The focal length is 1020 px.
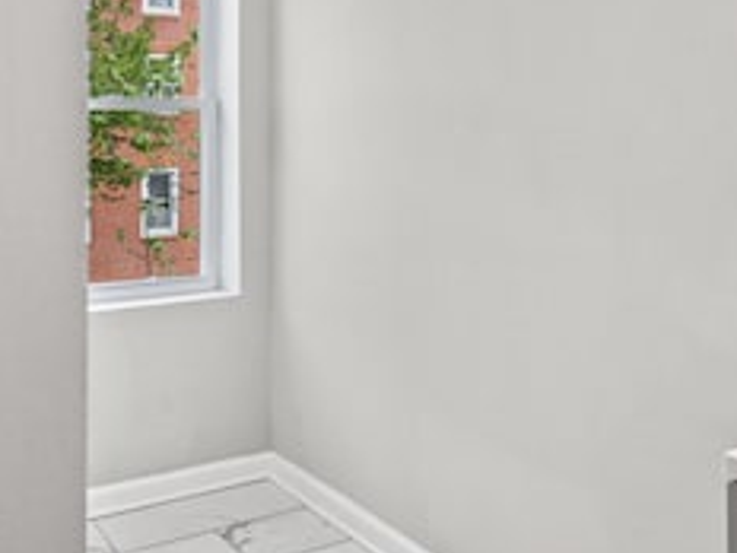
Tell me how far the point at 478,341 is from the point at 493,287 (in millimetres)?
172

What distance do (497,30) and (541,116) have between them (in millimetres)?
301

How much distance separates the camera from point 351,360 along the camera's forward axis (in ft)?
11.5

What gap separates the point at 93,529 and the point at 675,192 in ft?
7.76

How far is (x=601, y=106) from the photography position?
2.31m

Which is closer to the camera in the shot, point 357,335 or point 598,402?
point 598,402

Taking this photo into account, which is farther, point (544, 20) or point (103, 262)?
point (103, 262)

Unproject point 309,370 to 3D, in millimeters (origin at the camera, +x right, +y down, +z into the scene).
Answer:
(-196, 321, 3760)

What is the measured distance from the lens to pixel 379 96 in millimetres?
3219

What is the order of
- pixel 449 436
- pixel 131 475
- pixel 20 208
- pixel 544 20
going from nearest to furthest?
pixel 20 208 → pixel 544 20 → pixel 449 436 → pixel 131 475

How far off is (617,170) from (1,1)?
1.33 metres

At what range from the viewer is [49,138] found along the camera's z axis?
208cm

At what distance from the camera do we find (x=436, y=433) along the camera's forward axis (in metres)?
3.05

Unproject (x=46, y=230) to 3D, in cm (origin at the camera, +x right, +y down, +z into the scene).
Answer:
(-63, -10, 210)

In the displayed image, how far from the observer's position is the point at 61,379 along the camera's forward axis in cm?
214

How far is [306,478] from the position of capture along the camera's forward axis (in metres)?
3.80

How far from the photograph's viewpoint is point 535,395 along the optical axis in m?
2.62

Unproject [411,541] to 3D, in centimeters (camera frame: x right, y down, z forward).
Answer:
(14, 79, 320)

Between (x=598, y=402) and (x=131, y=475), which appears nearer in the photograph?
(x=598, y=402)

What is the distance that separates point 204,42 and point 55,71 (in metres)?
1.91

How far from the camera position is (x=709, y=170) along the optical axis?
203 cm

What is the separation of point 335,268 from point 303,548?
900 mm

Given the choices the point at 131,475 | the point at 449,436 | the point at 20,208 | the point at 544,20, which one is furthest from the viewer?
the point at 131,475
